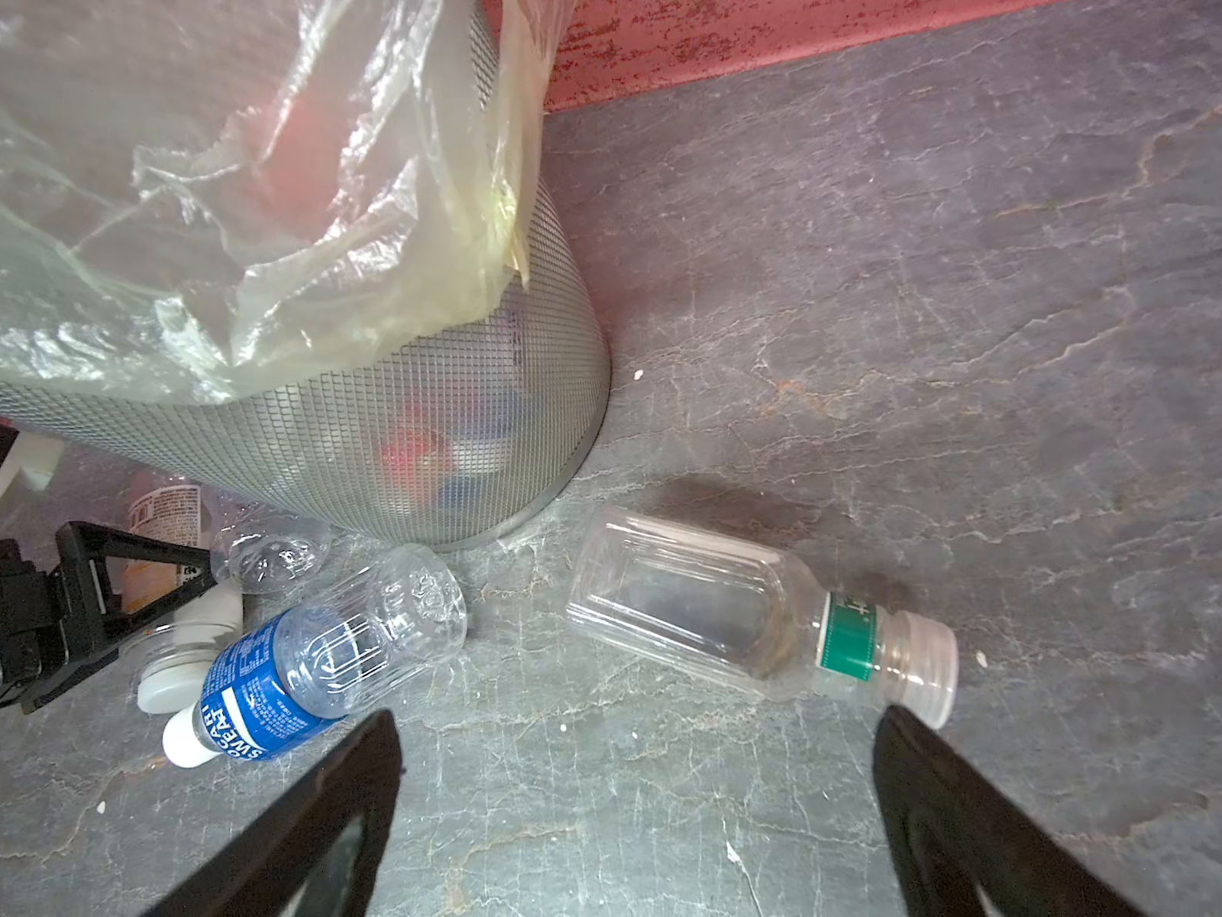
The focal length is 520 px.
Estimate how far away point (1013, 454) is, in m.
0.27
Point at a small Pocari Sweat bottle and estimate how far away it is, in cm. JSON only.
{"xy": [315, 666], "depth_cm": 25.6}
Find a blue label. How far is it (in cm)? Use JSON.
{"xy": [253, 720], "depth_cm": 25.4}
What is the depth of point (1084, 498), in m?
0.25
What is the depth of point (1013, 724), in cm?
22.3
